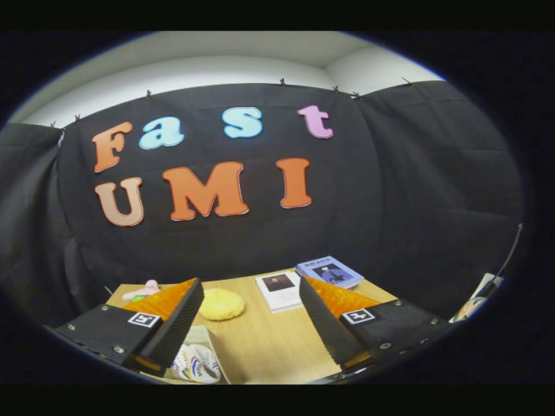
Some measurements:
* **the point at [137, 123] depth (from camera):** 59.5 centimeters.
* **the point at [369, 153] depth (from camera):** 95.9 centimeters.
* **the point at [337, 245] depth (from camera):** 97.9 centimeters.
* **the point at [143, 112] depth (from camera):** 59.4 centimeters.
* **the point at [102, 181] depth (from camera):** 58.0 centimeters.
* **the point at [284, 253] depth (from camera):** 89.0 centimeters.
